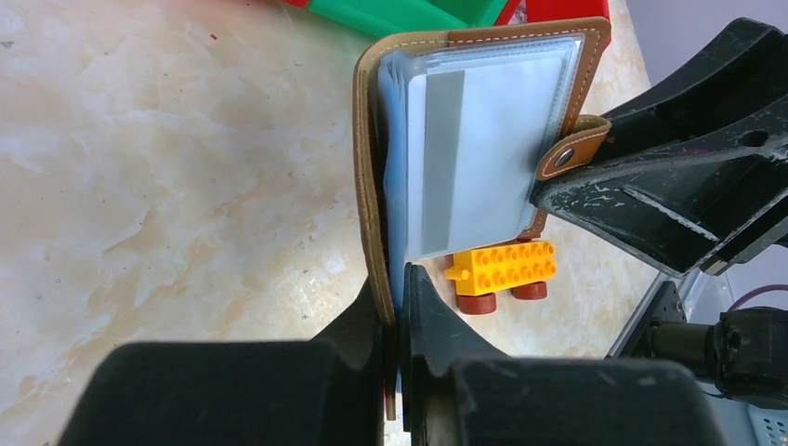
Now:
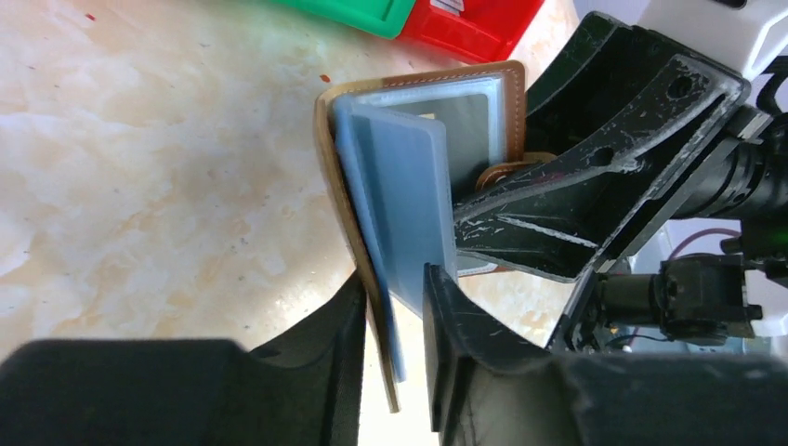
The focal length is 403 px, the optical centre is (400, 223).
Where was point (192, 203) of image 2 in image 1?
[273, 199]
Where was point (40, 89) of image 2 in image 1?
[169, 92]
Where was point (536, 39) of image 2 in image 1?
[599, 79]
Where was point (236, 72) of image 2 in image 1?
[321, 90]
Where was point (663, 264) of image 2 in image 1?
[723, 315]
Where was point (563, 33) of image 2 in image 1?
[627, 76]
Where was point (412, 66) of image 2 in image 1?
hidden
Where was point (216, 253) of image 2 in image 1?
[286, 245]
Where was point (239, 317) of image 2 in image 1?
[299, 306]
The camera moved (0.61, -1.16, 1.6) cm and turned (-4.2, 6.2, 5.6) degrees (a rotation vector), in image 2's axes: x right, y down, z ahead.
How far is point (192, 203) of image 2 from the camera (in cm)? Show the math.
In image 1: (273, 199)
Lens distortion: small
With the camera's turn undone = (273, 199) rotated by (4.2, -6.2, -5.6) degrees = (219, 183)
Parallax in x = 219 − 192 = 27 px
Pixels from centre = 219 − 400 = -181 px
Depth = (focal length × move right − pixels from centre × move ahead) ÷ parallax = (403 × 0.61 − (-181) × 1.6) ÷ 27 = (245.83 − (-289.6)) ÷ 27 = 535.43 ÷ 27 = 19.8 cm
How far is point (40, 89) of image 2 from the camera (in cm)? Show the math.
In image 1: (169, 92)
Lens distortion: small
With the camera's turn undone = (169, 92) rotated by (4.2, -6.2, -5.6) degrees = (85, 75)
Parallax in x = 85 − 40 = 45 px
Pixels from centre = 85 − 400 = -315 px
Depth = (focal length × move right − pixels from centre × move ahead) ÷ parallax = (403 × 0.61 − (-315) × 1.6) ÷ 45 = (245.83 − (-504)) ÷ 45 = 749.83 ÷ 45 = 16.7 cm
